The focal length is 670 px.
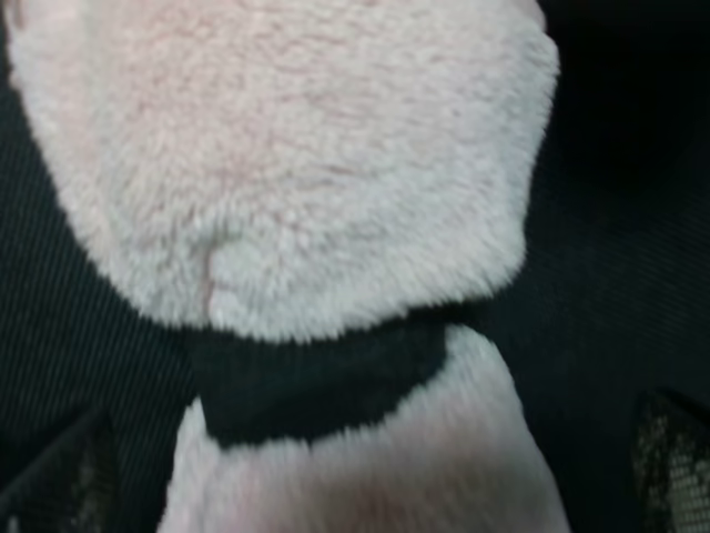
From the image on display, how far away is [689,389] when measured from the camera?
0.624 ft

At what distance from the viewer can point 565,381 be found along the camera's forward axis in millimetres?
187

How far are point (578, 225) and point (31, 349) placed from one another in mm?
144

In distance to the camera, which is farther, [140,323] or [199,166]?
[140,323]

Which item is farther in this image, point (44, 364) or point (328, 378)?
point (44, 364)

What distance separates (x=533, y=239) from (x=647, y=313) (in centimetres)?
3.9

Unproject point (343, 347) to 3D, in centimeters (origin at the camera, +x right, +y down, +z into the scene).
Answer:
(-0.3, 1.5, 12.5)

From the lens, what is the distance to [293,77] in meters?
0.101

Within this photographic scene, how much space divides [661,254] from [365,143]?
0.113m

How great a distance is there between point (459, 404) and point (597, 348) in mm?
73

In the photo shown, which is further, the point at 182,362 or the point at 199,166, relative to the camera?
the point at 182,362

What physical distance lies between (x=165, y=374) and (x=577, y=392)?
11.1cm

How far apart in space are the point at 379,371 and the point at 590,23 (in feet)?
0.329

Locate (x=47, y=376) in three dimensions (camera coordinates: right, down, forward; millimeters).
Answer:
(-79, 28, 173)

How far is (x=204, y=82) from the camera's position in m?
0.102

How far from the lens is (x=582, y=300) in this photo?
0.183 metres

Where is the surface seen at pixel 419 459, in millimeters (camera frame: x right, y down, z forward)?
(12, 36, 126)

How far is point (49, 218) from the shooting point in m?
0.165

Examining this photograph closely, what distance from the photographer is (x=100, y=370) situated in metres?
0.174

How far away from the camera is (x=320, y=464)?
126mm

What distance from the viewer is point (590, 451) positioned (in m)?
0.192
